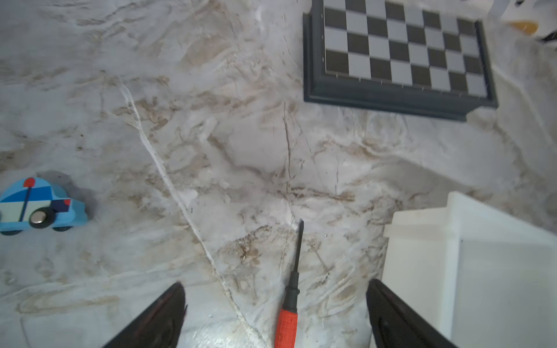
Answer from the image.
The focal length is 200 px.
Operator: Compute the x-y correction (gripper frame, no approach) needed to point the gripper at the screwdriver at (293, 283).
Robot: Right by 0.020 m; down by 0.086 m
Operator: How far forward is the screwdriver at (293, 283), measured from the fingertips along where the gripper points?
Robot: Around 0.071 m
